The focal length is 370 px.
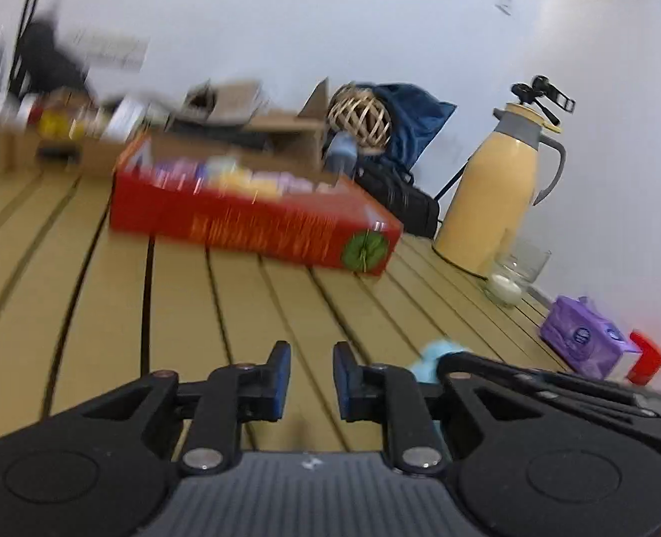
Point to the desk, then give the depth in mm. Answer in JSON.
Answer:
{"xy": [66, 285], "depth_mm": 241}

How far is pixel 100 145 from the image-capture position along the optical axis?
408mm

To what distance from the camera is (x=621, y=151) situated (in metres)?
1.316

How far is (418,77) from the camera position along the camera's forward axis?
1152mm

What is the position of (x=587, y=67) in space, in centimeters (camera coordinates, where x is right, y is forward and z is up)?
(128.1, 131.2, 96.9)

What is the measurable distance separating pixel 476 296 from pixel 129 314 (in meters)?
0.466

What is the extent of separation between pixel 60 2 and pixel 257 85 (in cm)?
67.0

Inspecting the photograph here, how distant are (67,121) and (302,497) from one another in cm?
55.2

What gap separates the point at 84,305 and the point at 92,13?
0.980 metres

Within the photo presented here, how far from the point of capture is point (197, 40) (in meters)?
0.856

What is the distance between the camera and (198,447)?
0.208ft

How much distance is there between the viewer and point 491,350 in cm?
38.9

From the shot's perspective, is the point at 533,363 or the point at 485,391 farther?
the point at 533,363

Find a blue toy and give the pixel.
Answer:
(432, 359)

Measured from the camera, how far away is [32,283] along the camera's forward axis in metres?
0.225

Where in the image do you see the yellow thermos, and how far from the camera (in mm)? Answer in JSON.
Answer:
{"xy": [496, 194], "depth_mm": 572}

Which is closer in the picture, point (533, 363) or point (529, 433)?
point (529, 433)

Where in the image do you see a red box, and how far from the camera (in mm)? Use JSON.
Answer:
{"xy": [256, 219], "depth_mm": 371}

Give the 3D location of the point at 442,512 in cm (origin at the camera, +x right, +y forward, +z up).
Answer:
(1.7, 4.7, -3.7)

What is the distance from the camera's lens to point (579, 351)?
0.406 meters

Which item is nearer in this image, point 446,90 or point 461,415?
point 461,415
